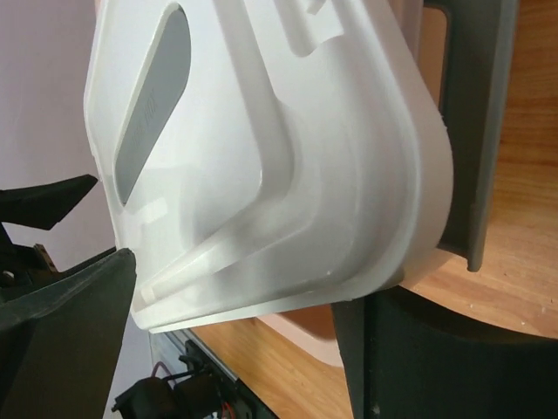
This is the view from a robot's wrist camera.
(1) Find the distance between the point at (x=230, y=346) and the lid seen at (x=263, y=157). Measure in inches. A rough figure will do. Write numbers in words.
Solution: Nineteen inches.
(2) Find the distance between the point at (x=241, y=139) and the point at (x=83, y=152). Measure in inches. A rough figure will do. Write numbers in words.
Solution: Twenty-six inches.
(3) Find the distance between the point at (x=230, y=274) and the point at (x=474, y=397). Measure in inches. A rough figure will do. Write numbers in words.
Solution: Four inches.
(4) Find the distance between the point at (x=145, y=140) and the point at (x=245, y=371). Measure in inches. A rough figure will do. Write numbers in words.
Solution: Seventeen inches.
